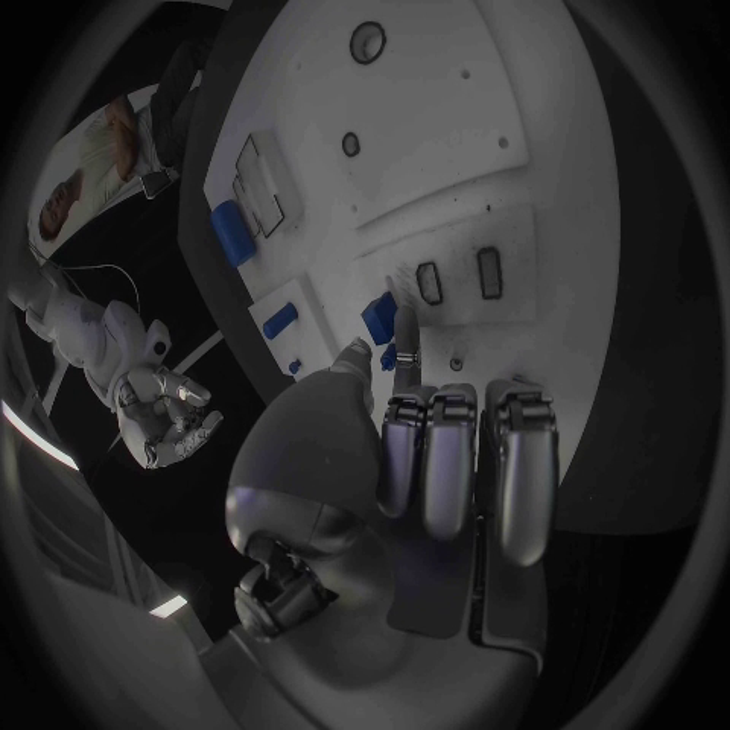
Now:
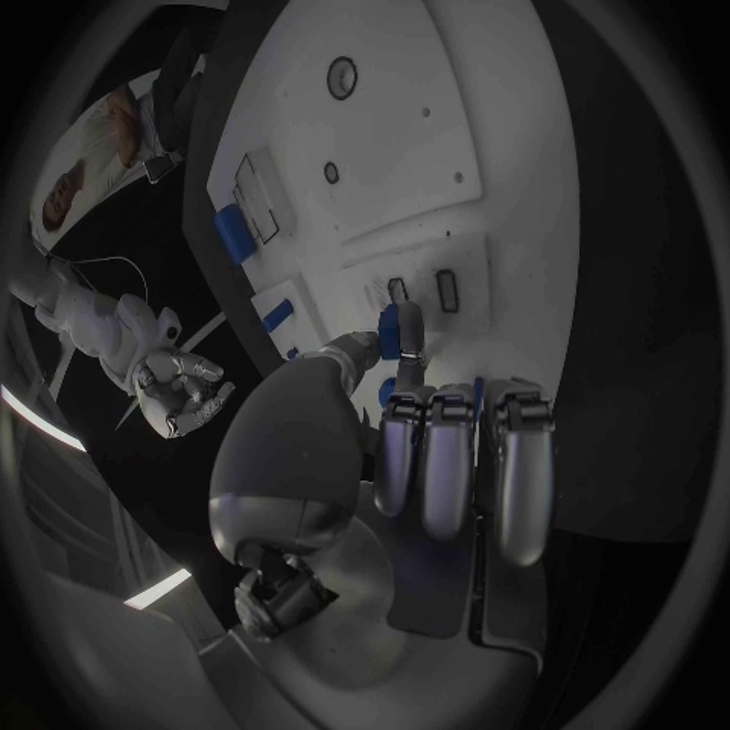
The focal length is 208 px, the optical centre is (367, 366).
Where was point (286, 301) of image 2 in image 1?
[289, 305]
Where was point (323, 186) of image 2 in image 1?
[339, 161]
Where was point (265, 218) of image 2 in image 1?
[268, 206]
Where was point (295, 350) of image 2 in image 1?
[298, 362]
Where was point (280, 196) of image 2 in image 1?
[286, 182]
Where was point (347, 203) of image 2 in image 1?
[369, 177]
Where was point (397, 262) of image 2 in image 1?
[429, 243]
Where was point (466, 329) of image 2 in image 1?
[509, 318]
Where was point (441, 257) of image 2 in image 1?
[483, 233]
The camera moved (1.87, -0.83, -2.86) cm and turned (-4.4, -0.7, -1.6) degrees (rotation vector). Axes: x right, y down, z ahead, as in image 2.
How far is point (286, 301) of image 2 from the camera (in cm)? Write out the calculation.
Same point in image 1: (289, 305)
Lens distortion: too large to triangulate
Estimated depth ~ 23.5 cm
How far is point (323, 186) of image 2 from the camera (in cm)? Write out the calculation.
Same point in image 1: (339, 161)
Lens distortion: too large to triangulate
Estimated depth ~ 12.7 cm
